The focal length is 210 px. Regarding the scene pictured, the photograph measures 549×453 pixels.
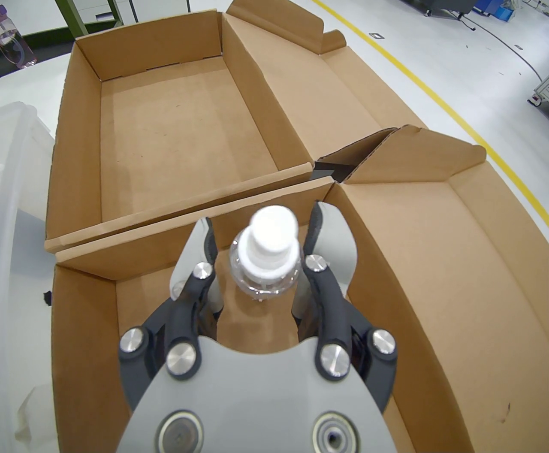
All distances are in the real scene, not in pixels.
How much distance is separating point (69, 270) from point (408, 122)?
444mm

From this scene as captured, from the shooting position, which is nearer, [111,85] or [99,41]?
[99,41]

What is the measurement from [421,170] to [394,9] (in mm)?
3428

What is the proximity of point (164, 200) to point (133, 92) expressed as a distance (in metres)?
0.21

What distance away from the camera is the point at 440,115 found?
1275 mm

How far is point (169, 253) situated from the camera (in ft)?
0.58

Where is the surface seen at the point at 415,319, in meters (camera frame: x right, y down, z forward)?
(0.094, 0.064, 0.124)

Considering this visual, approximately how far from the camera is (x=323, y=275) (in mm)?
83

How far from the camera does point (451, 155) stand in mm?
206

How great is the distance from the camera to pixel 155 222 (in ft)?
0.49

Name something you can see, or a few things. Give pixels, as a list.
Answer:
- white cap [268,252]

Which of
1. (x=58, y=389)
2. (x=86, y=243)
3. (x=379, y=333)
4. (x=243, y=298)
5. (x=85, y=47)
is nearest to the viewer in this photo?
(x=379, y=333)

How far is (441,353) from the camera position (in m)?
0.12

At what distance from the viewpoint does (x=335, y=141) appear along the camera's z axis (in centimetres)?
20.7

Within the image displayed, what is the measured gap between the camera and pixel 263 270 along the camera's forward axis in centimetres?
9.7

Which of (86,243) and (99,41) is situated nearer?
(86,243)

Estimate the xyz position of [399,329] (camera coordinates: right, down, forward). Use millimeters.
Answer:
(93, 77, 138)

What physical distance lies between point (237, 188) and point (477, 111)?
2116mm
